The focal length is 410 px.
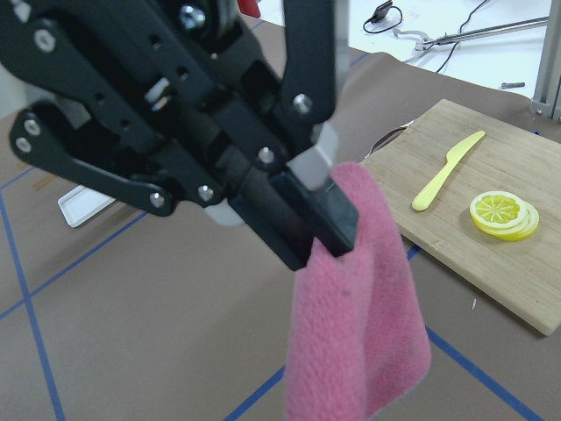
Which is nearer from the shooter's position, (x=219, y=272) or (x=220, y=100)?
(x=220, y=100)

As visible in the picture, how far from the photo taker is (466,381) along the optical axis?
1.322ft

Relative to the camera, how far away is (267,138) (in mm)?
123

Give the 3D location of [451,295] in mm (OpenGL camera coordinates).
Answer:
(195, -98, -464)

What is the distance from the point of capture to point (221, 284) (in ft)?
1.87

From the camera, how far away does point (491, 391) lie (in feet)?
1.28

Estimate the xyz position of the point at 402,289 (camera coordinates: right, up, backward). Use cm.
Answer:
(5.3, -3.6, -17.9)

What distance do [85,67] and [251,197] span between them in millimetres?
63

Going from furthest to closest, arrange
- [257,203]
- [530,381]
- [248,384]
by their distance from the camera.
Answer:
[248,384], [530,381], [257,203]

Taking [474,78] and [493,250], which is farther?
[474,78]

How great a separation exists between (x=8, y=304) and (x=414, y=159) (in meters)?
0.69

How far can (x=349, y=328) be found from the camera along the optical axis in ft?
0.48

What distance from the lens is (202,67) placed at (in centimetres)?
11.1

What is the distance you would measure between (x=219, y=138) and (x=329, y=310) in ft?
0.23

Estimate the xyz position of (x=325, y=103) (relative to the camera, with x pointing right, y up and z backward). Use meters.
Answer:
(0.012, 0.030, -0.114)

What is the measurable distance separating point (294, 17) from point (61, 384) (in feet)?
1.97

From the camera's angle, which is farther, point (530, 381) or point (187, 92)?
point (530, 381)

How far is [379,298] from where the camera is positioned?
174mm

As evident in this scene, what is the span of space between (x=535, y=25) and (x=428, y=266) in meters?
0.77

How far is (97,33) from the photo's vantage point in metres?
0.12

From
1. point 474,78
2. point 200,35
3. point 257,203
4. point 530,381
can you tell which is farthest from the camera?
point 474,78

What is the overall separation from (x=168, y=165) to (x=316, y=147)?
1.98 inches

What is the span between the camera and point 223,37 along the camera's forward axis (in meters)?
0.12
